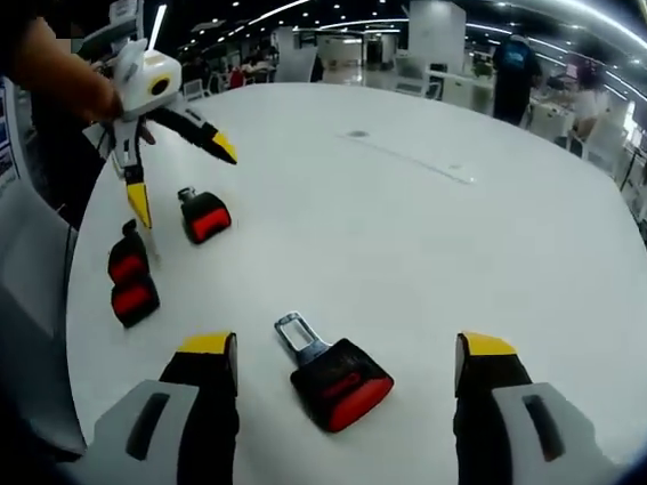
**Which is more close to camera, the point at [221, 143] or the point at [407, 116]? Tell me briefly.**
The point at [221, 143] sits closer.

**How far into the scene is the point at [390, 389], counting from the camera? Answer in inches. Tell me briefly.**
I'd say 5 inches.

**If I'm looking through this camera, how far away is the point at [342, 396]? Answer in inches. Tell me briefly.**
5 inches, roughly.

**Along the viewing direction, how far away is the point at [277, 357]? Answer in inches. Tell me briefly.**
Depth: 6 inches.

